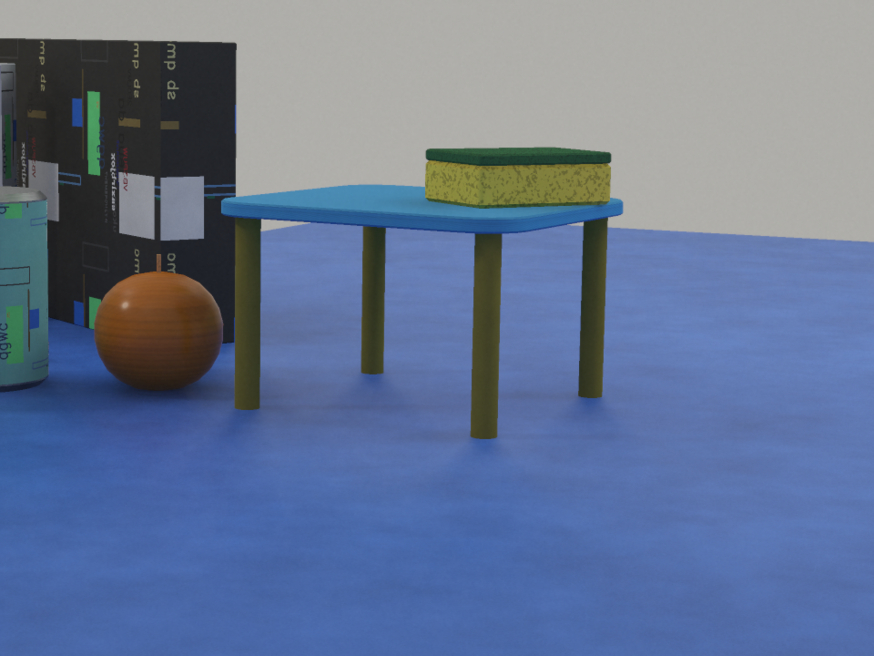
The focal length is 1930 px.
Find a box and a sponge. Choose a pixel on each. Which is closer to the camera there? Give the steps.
Box: pixel (128, 163), depth: about 125.0 cm
Sponge: pixel (517, 177), depth: about 100.4 cm
Comparison: 100.4 < 125.0
Closer: sponge
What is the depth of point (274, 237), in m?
1.964
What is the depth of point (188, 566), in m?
0.722
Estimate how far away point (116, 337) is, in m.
1.055
